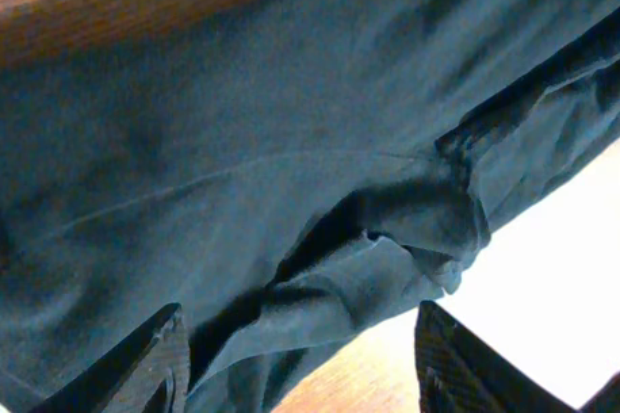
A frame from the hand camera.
The black fabric at column 263, row 169 is positioned to the gripper's left.
Counting only the direction the gripper points, the black fabric at column 263, row 169 is ahead of the jaw tips by 6.2 cm.
The vertical component of the black fabric at column 263, row 169's offset from the gripper axis, in the wrist image, is 0.7 cm up.
